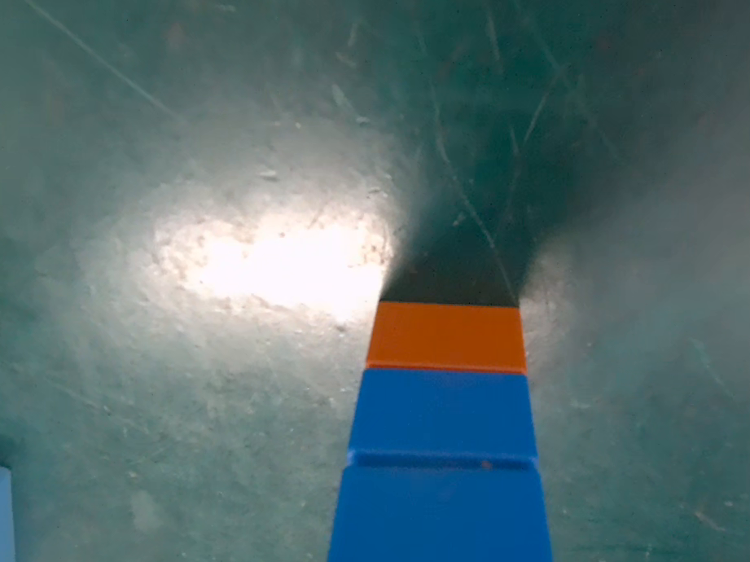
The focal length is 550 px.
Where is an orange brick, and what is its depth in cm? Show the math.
Location: (423, 335)
Opposite edges: (372, 334), (523, 340)
Apparent span = √((523 - 372)² + (340 - 334)²) = 151 px
Physical span ≈ 3.1 cm
Depth = focal length · physical span / apparent span = 550 · 3.1 / 151 = 11.3 cm
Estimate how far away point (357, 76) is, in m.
0.10
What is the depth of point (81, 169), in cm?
11.1
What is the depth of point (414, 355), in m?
0.11
